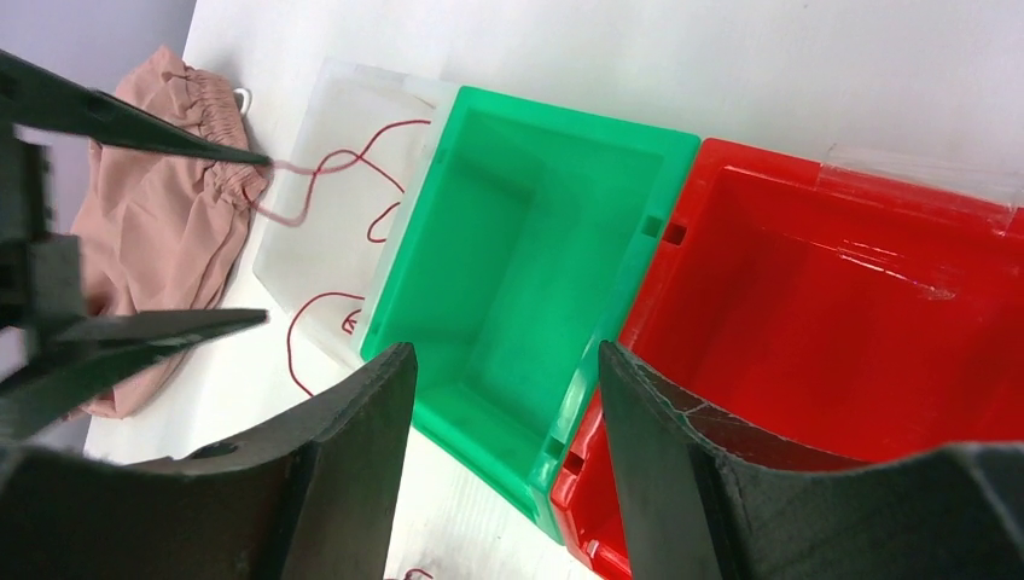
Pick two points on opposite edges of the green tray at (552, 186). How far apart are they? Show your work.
Physical span ≈ 17.8 cm
Edges: (456, 456), (576, 112)
Span in pixels = √((576 - 456)² + (456 - 112)²) = 364 px
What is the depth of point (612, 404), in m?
0.13
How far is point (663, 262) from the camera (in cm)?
18.6
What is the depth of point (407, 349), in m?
0.14
